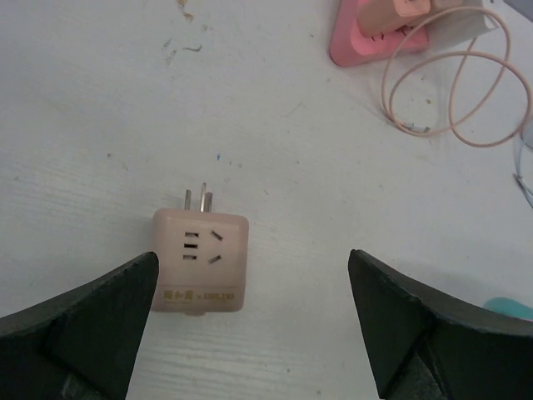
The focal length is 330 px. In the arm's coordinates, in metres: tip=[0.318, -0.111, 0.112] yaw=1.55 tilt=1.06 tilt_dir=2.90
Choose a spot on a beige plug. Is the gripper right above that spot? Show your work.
Beige plug: pixel (200, 259)
Going straight down, the gripper lands at: (228, 256)
Offset right in the picture ≈ -0.017 m
Offset up in the picture ≈ -0.001 m
Picture right, in the arm's axes = (cos(yaw), sin(yaw)) = (cos(1.55), sin(1.55)) = (0.021, 1.000)
Picture up, in the arm's axes = (-sin(yaw), cos(yaw)) = (-1.000, 0.021)
Move = offset right × picture right + offset up × picture up = -0.017 × (0.021, 1.000) + (-0.001) × (-1.000, 0.021) = (0.001, -0.017) m
Goal = tip + move = (0.318, -0.111) + (0.001, -0.017) = (0.319, -0.128) m
Length of the move = √(0.001² + (-0.017)²) = 0.017 m
Lined up (within 0.02 m)? 0.017 < 0.02, so yes
